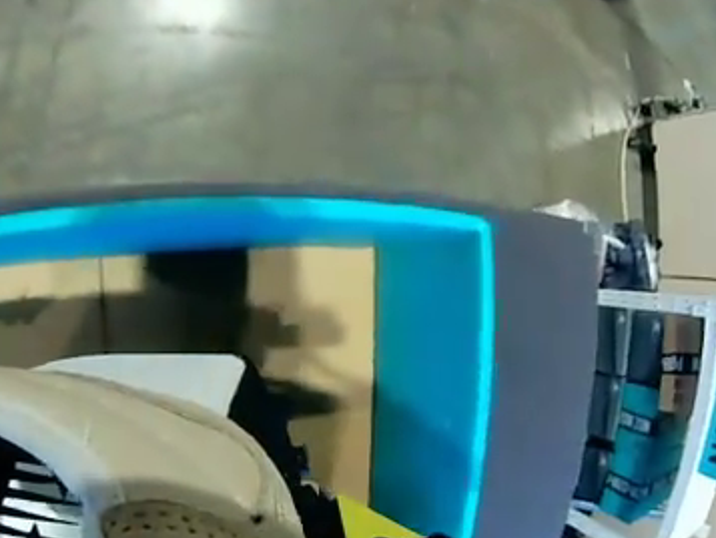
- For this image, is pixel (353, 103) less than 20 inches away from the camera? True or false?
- false
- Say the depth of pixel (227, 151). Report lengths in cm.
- 106.6 centimetres
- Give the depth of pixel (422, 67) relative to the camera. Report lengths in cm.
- 133.2 centimetres
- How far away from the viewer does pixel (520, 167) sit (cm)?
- 148.3 centimetres
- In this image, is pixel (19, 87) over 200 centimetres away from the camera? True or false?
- false
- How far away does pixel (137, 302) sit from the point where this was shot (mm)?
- 272 millimetres
